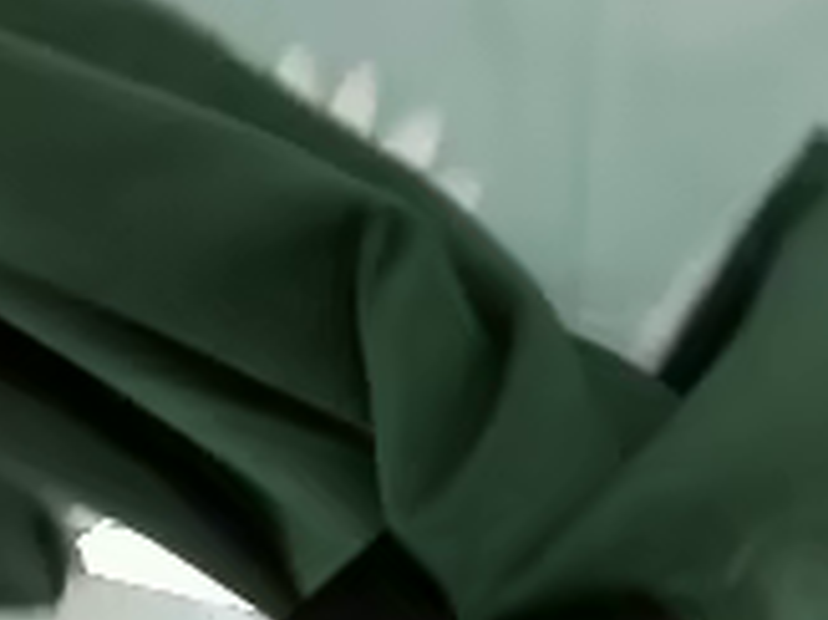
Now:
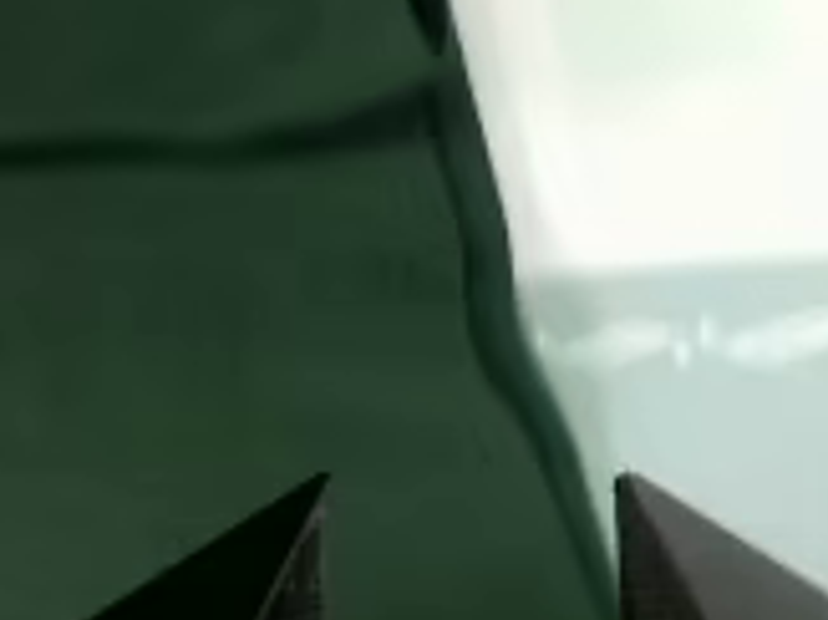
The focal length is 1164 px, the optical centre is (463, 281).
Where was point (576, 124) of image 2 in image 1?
out of view
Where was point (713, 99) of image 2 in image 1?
out of view
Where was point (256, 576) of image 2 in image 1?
on the gripper
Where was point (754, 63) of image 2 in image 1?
out of view
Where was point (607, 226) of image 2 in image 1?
out of view
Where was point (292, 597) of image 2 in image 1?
on the gripper
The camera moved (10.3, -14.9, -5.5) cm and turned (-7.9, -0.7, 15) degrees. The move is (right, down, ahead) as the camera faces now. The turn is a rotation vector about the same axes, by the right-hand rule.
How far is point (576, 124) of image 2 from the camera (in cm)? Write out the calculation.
Match in image 1: out of view, so can't triangulate
Depth by eye ≈ 24.1 cm
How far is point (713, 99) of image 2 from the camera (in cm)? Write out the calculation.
Match in image 1: out of view, so can't triangulate
Depth by eye ≈ 23.0 cm
